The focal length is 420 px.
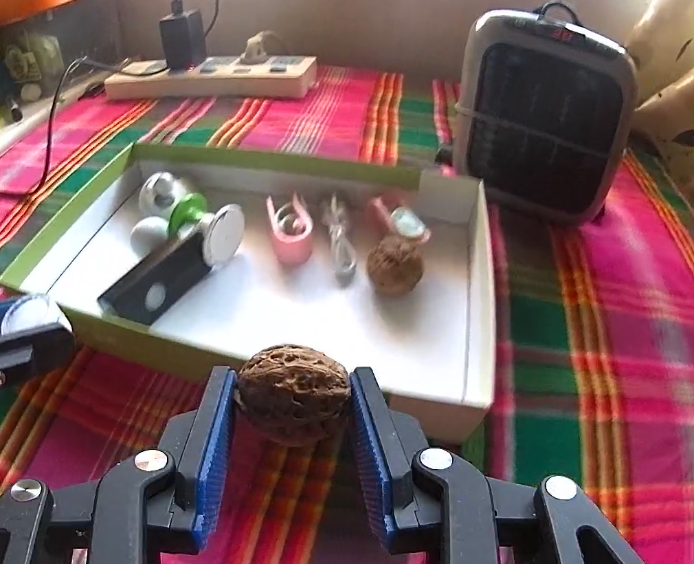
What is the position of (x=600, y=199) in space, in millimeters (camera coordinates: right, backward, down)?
(170, -241, -52)

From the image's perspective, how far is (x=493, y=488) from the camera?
0.247 ft

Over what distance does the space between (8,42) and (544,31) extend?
0.70 metres

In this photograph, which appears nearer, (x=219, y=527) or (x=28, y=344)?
(x=28, y=344)

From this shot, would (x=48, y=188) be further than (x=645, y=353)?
Yes

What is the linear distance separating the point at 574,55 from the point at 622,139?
0.193 ft

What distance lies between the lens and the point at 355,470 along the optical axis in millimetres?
156

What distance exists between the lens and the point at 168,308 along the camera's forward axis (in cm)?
20.1

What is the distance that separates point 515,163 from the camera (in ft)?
0.83

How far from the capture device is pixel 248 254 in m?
0.24

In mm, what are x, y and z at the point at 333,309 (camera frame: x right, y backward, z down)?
(-7, -212, 14)

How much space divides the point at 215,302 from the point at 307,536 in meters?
0.12

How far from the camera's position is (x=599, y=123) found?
0.21m

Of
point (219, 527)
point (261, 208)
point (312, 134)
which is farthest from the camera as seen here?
point (312, 134)

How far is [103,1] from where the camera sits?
18.41 inches

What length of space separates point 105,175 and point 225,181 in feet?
0.27

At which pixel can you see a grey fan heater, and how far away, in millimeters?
(543, 113), 225 millimeters

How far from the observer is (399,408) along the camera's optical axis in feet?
0.49

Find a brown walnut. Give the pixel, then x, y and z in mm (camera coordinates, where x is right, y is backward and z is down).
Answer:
(294, 401), at (-13, -102, 30)
